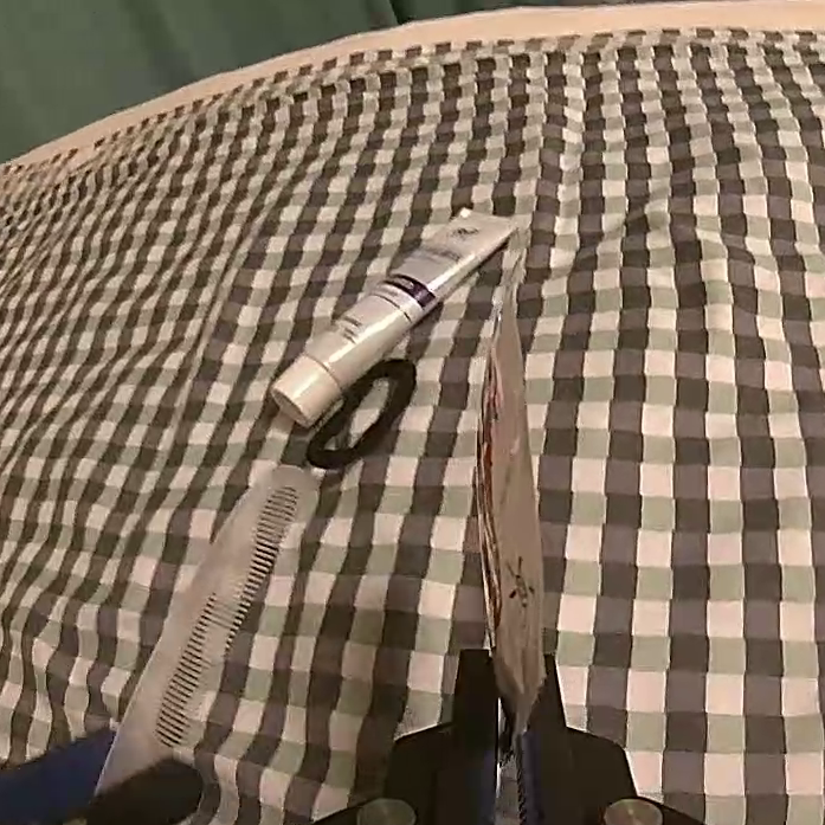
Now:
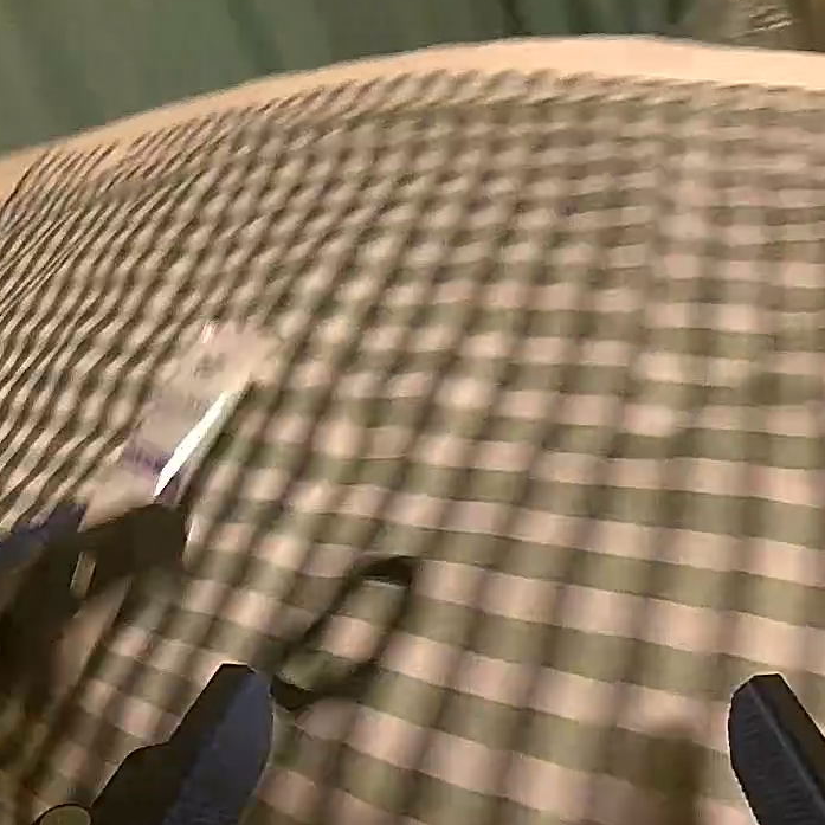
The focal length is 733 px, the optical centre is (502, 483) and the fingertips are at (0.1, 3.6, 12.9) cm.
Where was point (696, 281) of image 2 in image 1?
[579, 171]
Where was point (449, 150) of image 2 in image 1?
[380, 108]
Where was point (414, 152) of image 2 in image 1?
[353, 113]
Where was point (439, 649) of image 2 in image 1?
[431, 407]
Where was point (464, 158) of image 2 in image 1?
[393, 112]
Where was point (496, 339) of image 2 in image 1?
[437, 229]
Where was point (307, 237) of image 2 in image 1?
[274, 186]
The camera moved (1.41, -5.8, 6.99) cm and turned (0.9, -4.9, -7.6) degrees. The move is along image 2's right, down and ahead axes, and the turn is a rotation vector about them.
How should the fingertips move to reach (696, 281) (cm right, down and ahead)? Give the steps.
Same point in image 1: (579, 171)
Lens distortion: too large to triangulate
Depth by eye ≈ 21.1 cm
Right of the camera ≈ 5.9 cm
Down from the camera ≈ -6.1 cm
From the fingertips = (right, down, depth) - fingertips = (5.9, -6.1, 21.1) - (0.1, 3.6, 12.9) = (5.8, -9.7, 8.2) cm
Between the fingers? no
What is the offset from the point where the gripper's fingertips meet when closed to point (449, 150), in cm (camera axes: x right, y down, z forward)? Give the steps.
Same point in image 1: (380, 108)
Lens distortion: too large to triangulate
Depth by eye ≈ 28.5 cm
Right of the camera ≈ -2.3 cm
Down from the camera ≈ -14.0 cm
From the fingertips = (right, down, depth) - fingertips = (-2.3, -14.0, 28.5) - (0.1, 3.6, 12.9) = (-2.4, -17.6, 15.6) cm
Between the fingers? no
